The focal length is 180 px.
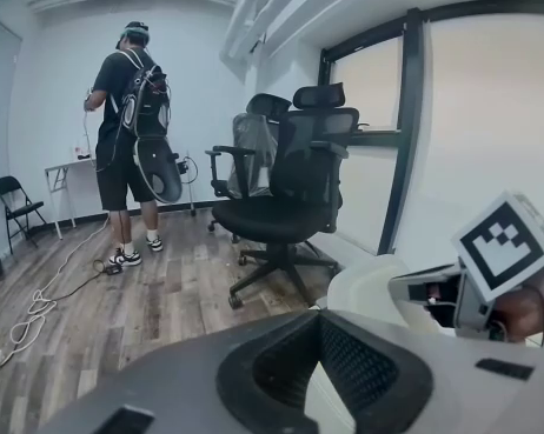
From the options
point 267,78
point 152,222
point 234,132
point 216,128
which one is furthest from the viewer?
point 216,128

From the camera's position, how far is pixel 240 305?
85.4cm

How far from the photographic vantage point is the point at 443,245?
691 mm

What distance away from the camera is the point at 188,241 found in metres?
1.55

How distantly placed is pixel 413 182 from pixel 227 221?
1048 millimetres

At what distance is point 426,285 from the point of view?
0.14 m

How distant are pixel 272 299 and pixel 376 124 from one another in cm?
130.3

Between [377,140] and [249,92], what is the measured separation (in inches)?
63.07

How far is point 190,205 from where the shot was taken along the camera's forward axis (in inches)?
95.76

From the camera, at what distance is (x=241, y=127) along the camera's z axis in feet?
3.71

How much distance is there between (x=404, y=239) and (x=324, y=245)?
0.58 meters

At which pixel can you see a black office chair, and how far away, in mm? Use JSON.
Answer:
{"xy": [291, 191], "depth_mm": 1096}

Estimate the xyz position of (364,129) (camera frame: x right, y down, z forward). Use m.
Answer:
(0.646, -0.650, 1.098)

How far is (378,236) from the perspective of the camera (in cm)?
111.2

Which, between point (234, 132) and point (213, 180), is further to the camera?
point (213, 180)

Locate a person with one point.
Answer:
[131, 144]

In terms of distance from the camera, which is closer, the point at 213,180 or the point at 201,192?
the point at 213,180

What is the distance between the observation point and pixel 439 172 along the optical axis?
2.219ft

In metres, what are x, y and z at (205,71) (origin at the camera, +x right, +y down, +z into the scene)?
(-0.941, -1.838, 1.928)
